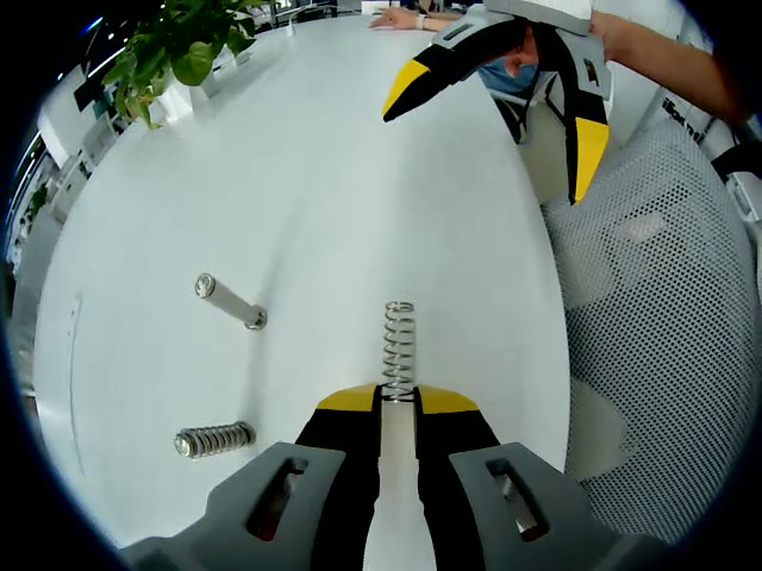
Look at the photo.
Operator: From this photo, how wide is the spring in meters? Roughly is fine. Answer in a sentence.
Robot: The real-world width of the spring is close to 0.02 metres.
